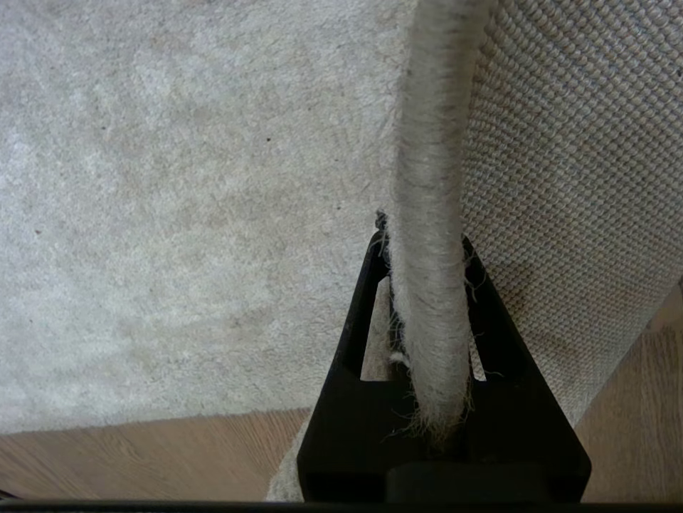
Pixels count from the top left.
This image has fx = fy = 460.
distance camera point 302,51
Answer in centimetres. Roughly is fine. 25
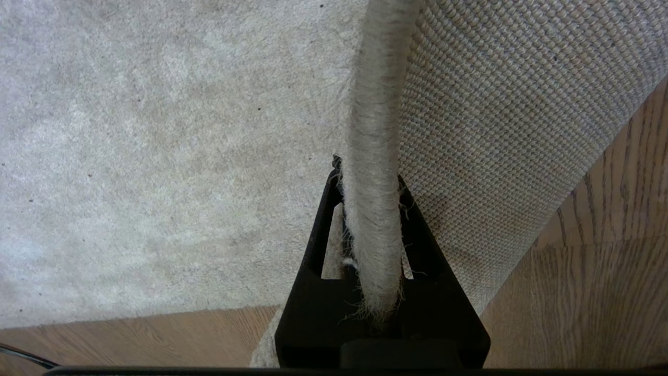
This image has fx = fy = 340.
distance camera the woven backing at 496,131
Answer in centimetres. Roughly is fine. 24
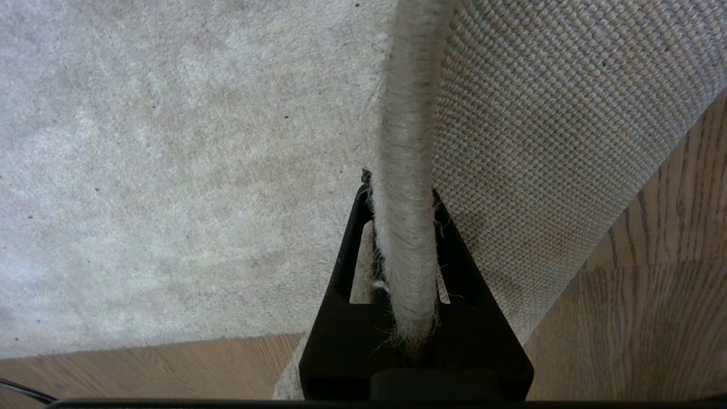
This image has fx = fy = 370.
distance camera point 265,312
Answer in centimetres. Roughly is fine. 41
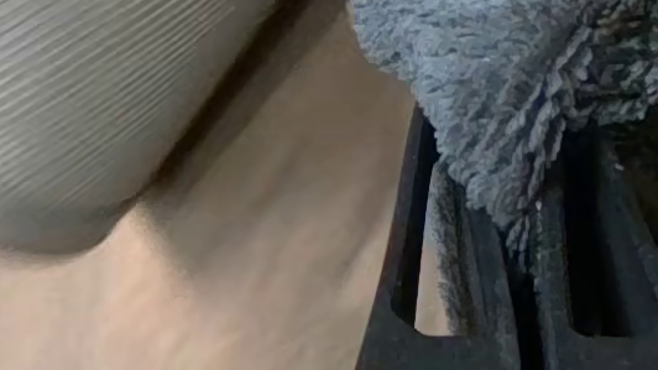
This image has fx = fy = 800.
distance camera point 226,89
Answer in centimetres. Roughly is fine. 30
